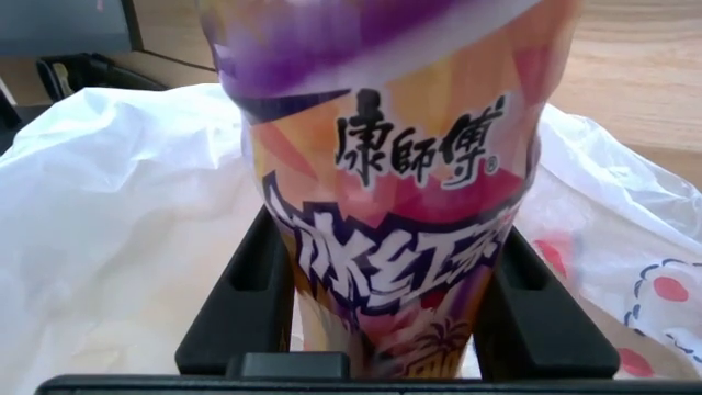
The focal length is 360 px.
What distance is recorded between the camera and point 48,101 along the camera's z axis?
19.86 inches

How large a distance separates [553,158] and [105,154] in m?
0.185

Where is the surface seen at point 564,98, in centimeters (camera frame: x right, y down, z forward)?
(19.5, -9.0, 32.0)

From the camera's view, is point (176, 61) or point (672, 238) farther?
point (176, 61)

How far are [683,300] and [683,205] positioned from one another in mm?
38

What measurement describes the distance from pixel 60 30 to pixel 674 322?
462 mm

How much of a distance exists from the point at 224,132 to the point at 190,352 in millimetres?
87

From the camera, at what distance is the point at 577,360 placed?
64 millimetres

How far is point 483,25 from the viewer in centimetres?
4.7

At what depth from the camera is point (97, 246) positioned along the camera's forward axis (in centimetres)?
11.9

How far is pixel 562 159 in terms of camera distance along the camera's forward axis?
17.0cm

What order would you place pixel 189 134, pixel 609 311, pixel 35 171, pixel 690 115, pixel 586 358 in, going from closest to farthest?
pixel 586 358 < pixel 35 171 < pixel 189 134 < pixel 609 311 < pixel 690 115

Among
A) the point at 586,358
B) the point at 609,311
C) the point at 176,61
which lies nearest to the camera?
the point at 586,358

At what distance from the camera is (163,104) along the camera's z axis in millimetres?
125

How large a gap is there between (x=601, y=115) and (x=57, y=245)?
0.387 meters

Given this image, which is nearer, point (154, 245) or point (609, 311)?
point (154, 245)

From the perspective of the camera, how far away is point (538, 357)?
6.5 cm

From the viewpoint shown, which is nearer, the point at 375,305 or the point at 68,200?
the point at 375,305

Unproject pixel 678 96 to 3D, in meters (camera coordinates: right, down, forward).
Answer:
(0.267, -0.082, 0.285)

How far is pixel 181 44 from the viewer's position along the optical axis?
45.8cm

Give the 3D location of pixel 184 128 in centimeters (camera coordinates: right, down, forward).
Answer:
(-5.7, -2.4, 12.5)

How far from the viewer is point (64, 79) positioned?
0.493m

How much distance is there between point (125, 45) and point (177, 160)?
263 mm
